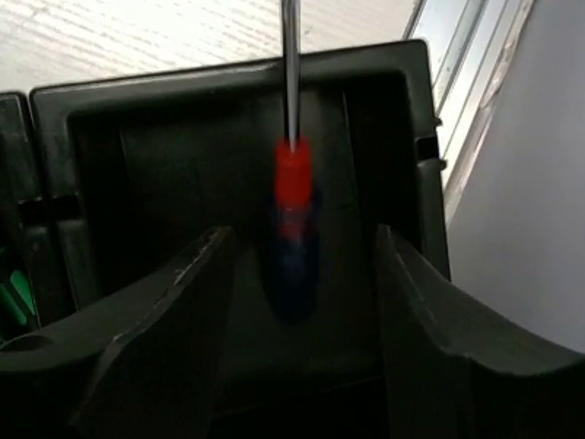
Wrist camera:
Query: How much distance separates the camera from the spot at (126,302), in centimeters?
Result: 9.6 centimeters
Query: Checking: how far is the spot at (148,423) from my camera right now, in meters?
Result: 0.086 meters
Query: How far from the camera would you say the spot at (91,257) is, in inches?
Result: 6.8 inches
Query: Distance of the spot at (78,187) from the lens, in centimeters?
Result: 16.8 centimeters
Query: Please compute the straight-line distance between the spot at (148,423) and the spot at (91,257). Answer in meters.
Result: 0.097 meters
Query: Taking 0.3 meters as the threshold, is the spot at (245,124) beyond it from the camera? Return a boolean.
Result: false
